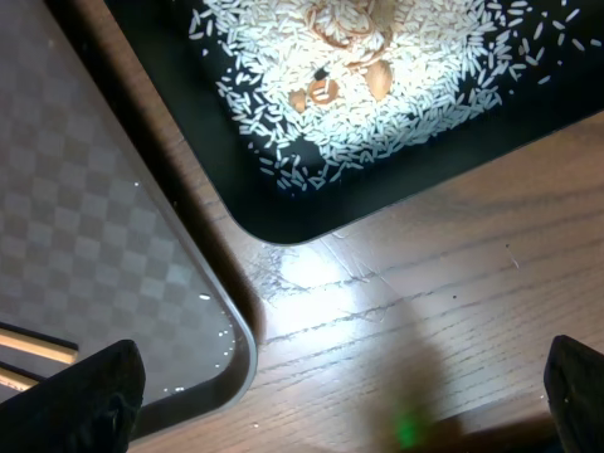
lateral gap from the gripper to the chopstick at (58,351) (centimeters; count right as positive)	-16.4
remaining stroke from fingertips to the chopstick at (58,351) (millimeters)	113
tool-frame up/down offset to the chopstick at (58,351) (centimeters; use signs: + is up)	-9.6
